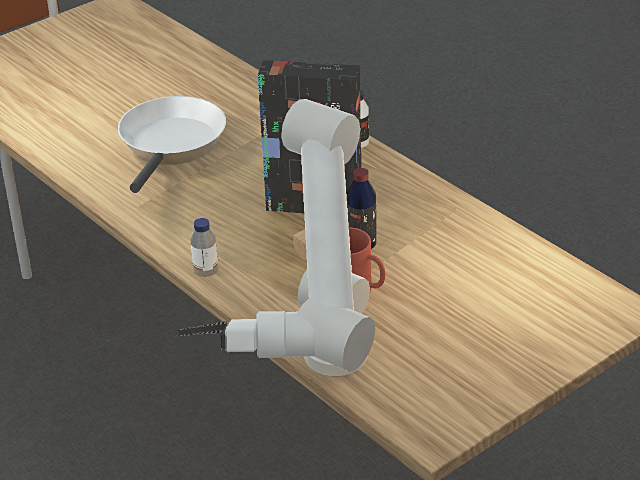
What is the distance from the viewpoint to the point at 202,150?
324.6 cm

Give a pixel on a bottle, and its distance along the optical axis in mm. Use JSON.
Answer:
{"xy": [362, 204], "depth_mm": 2911}

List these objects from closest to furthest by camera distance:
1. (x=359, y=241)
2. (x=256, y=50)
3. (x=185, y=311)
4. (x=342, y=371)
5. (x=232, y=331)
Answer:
1. (x=232, y=331)
2. (x=342, y=371)
3. (x=359, y=241)
4. (x=185, y=311)
5. (x=256, y=50)

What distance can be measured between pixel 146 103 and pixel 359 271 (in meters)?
0.83

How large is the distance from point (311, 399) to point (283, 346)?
1.48 meters

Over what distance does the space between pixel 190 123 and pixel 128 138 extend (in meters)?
0.15

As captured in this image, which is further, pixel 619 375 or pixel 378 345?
pixel 619 375

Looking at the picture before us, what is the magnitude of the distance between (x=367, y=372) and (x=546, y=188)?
1849mm

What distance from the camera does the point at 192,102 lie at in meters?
3.39

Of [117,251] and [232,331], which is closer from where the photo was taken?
[232,331]

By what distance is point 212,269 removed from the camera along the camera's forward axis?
9.585ft

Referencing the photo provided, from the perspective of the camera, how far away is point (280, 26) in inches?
206.92

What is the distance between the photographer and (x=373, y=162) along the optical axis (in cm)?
323.6

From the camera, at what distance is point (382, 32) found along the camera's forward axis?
5197mm

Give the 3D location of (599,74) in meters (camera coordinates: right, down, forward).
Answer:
(0.921, -0.545, 4.919)

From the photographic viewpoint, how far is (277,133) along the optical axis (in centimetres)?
298.2

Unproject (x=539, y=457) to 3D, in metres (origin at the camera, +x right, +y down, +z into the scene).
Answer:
(0.514, 0.510, 3.498)

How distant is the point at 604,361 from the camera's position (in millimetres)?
2693
